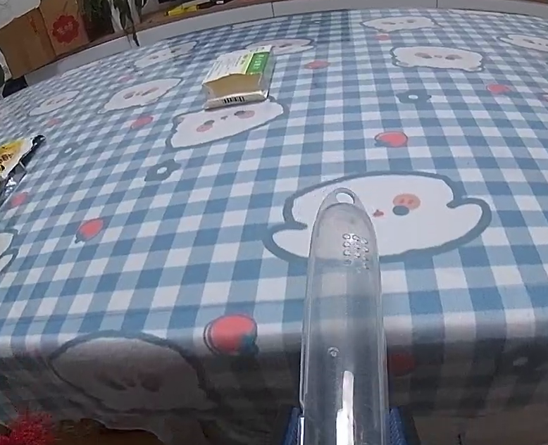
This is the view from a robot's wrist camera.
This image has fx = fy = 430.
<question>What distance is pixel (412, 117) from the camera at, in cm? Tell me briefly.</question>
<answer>It's about 32.6 centimetres away.</answer>
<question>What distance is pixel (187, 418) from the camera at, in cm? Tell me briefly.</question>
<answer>It's about 26.3 centimetres away.</answer>
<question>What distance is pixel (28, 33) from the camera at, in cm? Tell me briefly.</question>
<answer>It's about 146.5 centimetres away.</answer>
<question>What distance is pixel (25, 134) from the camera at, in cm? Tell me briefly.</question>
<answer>It's about 52.2 centimetres away.</answer>
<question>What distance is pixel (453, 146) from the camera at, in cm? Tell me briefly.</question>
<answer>It's about 28.7 centimetres away.</answer>
